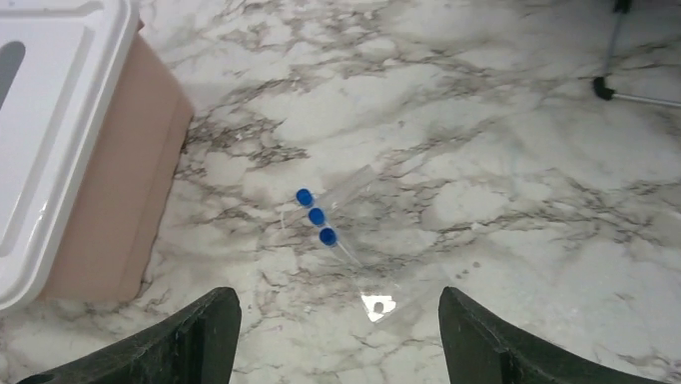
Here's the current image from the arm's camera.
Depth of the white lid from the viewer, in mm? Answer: 375
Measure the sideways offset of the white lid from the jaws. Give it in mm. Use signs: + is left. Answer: 273
